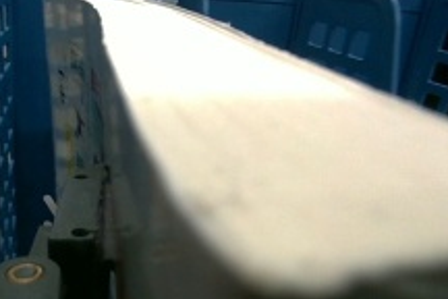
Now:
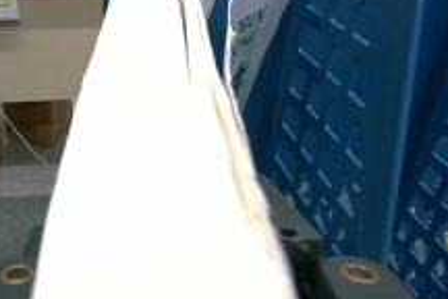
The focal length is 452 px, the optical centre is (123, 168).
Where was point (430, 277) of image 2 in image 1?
hidden
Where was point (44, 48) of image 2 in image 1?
out of view
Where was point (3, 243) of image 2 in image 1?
out of view
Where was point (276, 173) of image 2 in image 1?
hidden
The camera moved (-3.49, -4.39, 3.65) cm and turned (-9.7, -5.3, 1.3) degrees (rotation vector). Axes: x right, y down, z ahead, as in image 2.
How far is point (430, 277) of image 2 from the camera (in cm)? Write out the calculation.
Match in image 1: hidden, so can't triangulate
Estimated depth ≈ 23.1 cm
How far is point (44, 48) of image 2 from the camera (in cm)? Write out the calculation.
Match in image 1: out of view, so can't triangulate
Estimated depth ≈ 134.0 cm
